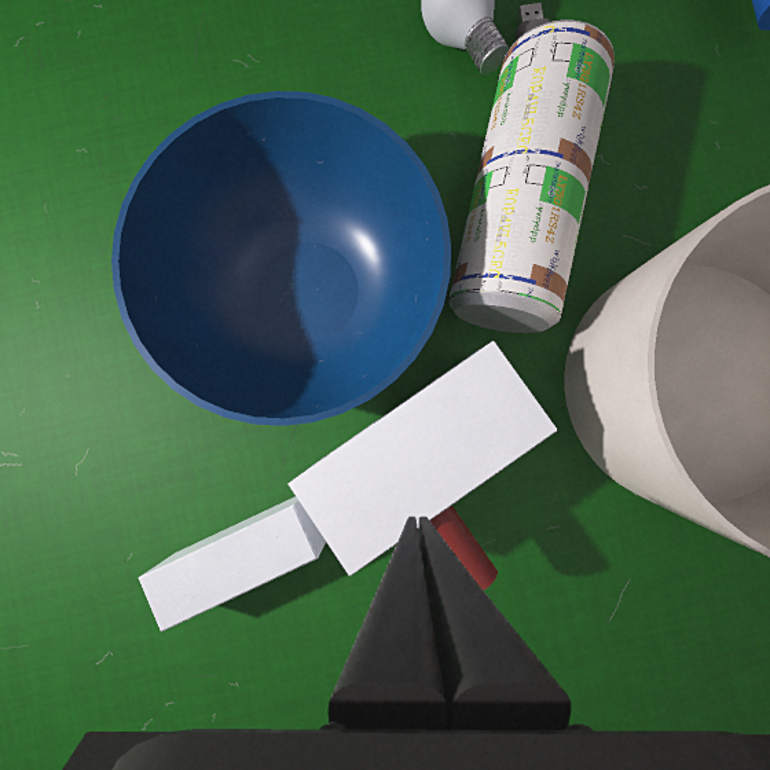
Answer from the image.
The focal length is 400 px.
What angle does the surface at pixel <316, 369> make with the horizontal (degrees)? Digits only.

40

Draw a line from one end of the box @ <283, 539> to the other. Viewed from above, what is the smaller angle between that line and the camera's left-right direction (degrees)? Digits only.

25

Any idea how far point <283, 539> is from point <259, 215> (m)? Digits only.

0.167

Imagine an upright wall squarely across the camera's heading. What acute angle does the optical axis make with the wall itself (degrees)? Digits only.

3

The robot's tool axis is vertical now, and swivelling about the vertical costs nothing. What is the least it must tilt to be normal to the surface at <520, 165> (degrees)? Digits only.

25

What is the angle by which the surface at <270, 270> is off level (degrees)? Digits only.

1

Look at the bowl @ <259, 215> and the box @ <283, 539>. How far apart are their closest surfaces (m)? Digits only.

0.042

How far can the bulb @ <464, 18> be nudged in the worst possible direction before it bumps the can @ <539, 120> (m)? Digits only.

0.007

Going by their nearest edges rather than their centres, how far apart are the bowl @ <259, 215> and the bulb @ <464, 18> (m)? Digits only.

0.082

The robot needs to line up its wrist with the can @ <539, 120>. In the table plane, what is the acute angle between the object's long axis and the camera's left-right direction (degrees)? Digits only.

77

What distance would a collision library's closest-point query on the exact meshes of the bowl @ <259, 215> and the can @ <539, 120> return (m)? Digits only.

0.010

